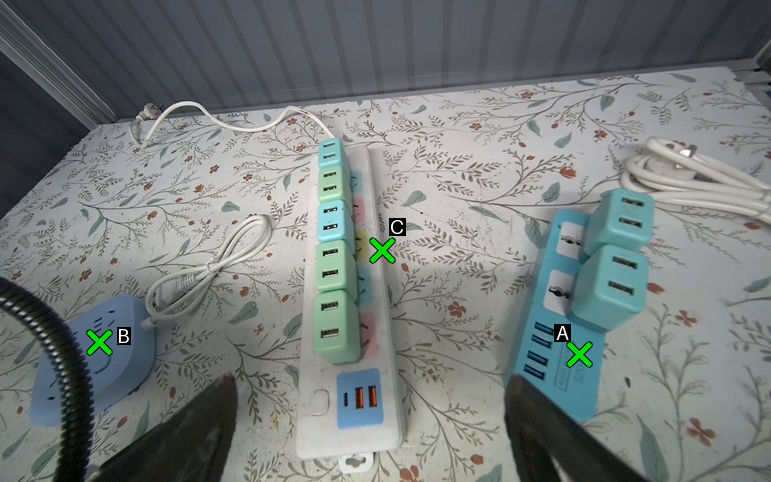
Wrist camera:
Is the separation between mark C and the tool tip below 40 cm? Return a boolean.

true

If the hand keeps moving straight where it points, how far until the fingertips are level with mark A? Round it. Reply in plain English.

Mark A: 7 cm.

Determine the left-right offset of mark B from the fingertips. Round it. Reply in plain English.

I'd say 27 cm to the left.

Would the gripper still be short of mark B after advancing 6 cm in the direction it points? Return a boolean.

true

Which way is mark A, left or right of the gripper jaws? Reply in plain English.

Should be right.

